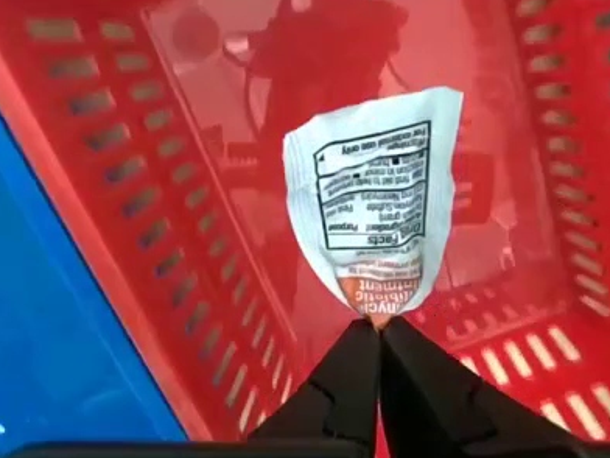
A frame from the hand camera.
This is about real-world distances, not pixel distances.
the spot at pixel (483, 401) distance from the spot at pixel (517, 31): 101 mm
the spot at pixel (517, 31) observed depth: 128 mm
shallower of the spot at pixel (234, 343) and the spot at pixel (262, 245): the spot at pixel (234, 343)
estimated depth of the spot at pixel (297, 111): 138 mm
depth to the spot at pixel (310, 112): 138 mm
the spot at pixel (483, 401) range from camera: 65 mm
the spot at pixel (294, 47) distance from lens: 134 mm
